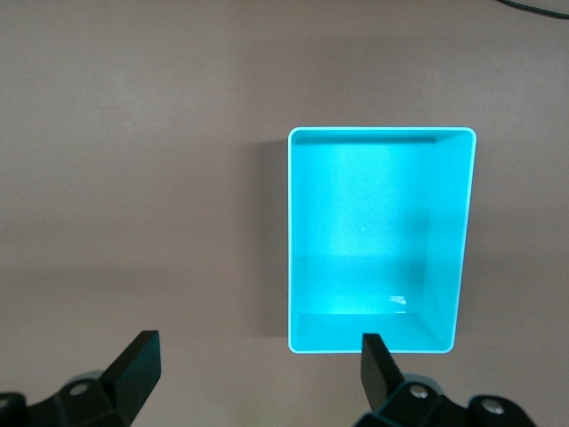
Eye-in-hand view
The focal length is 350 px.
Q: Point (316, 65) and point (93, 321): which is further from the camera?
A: point (93, 321)
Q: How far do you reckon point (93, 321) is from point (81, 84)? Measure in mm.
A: 393
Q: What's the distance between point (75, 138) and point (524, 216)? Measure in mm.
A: 723
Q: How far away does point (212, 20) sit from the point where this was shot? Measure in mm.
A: 494
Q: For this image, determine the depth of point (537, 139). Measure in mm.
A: 521
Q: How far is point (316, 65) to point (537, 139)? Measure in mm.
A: 356
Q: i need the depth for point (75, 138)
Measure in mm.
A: 533
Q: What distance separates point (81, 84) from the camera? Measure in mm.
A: 516
